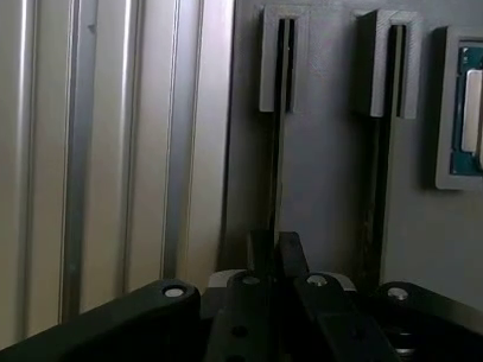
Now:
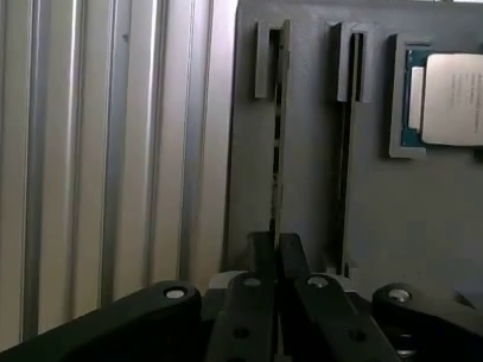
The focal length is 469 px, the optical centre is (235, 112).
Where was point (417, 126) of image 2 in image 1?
[472, 148]
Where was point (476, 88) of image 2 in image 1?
out of view
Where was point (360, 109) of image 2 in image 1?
[399, 127]
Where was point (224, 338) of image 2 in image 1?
on the gripper
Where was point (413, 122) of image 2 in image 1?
[468, 143]
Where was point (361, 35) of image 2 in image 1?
[404, 27]
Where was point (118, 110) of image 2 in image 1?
[82, 124]
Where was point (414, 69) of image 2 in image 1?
[470, 73]
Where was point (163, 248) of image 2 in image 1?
hidden
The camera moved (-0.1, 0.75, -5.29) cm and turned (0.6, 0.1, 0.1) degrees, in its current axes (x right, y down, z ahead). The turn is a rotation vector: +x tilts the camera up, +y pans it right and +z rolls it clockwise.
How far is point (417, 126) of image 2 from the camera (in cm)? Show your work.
Match in image 1: (472, 148)
Lens distortion: small
With the camera's turn undone = (472, 148) rotated by (-0.6, -0.1, -0.1) degrees = (471, 152)
Parallax in x = 471 - 417 = 54 px
Pixels from centre = 471 - 235 = 236 px
Depth = (focal length * move right - pixels from centre * move ahead) / parallax = (469 * (-0.1) - 236 * (-5.29)) / 54 = (-46.9 - (-1248.44)) / 54 = 1201.54 / 54 = 22.3 cm
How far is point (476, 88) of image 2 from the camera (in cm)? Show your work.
Match in image 1: out of view, so can't triangulate
Estimated depth ~ 21.2 cm
